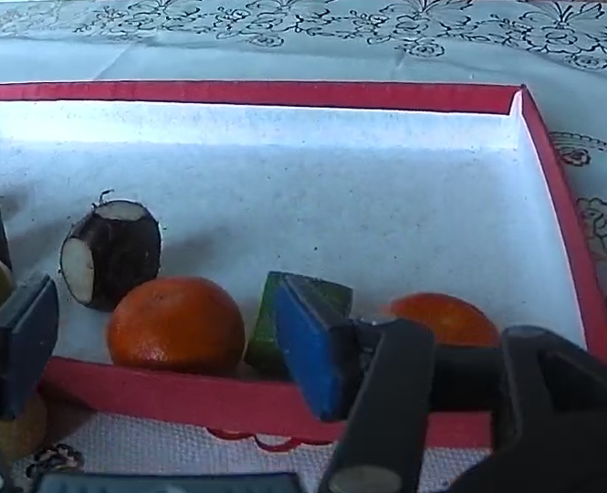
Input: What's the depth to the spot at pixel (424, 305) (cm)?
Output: 20.6
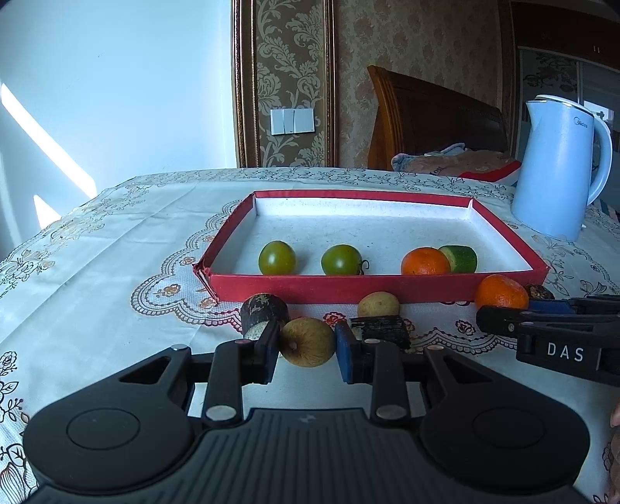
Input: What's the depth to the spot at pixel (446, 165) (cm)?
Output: 106.7
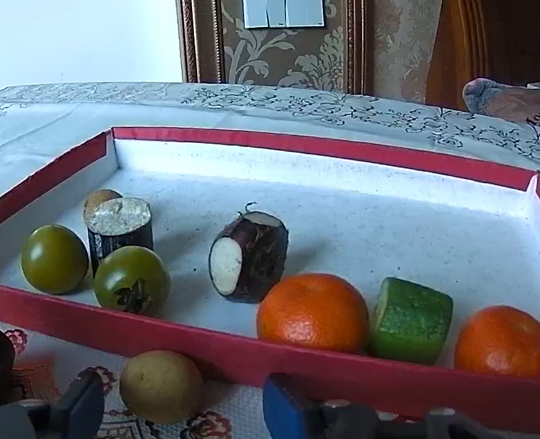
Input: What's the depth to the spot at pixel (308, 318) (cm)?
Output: 16.9
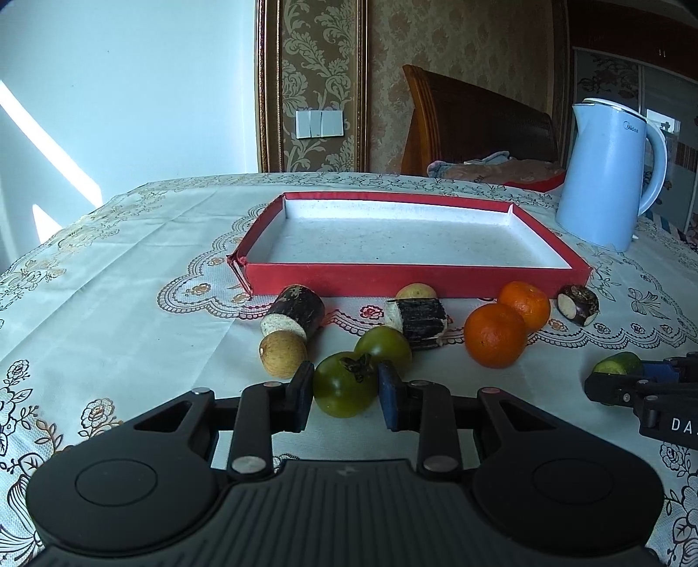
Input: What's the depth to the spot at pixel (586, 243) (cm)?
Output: 38.5
